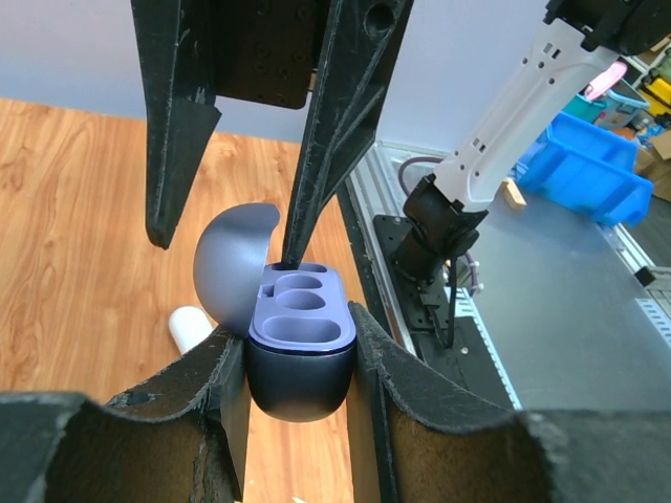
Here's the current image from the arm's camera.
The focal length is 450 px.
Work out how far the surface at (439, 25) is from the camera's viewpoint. 71.5 centimeters.
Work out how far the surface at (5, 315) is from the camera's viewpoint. 41.0 centimeters.
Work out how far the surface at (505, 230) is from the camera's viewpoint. 79.2 centimeters.
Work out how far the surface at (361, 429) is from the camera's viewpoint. 9.6 centimeters.
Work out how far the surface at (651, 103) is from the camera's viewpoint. 355.4 centimeters.
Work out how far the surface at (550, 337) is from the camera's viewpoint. 65.0 centimeters.
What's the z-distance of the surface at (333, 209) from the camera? 68.2 centimeters.
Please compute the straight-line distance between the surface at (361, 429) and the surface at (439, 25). 74.7 centimeters.
